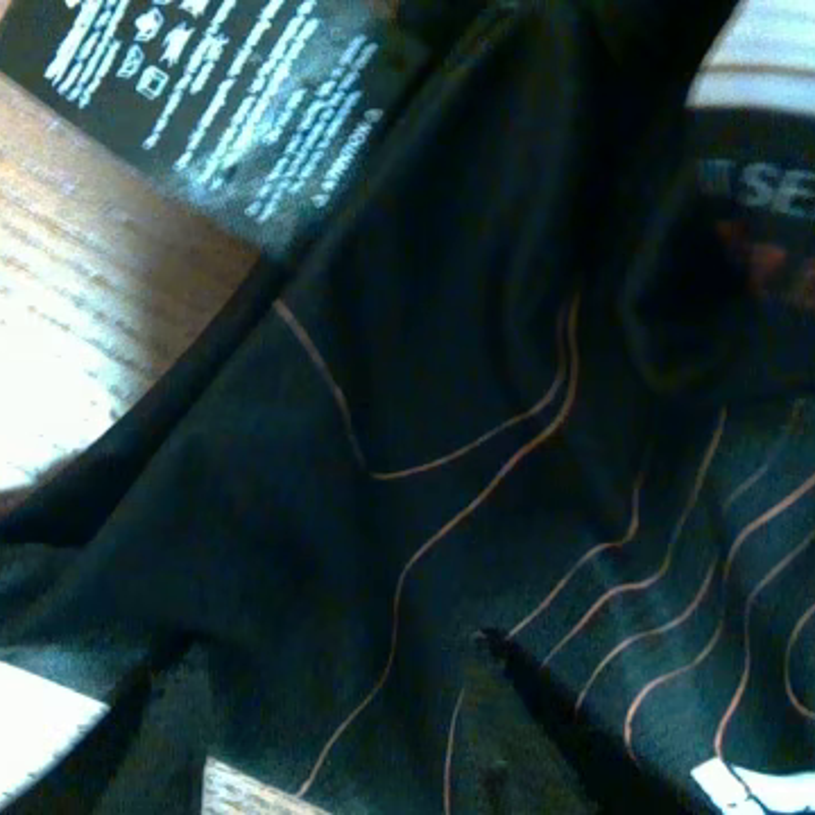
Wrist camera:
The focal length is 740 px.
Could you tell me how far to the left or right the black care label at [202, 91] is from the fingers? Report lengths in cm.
1.6 cm to the left
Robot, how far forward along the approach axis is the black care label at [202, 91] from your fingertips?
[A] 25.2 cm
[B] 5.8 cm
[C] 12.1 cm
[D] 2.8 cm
[D]
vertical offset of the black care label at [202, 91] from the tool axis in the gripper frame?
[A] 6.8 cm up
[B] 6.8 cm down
[A]
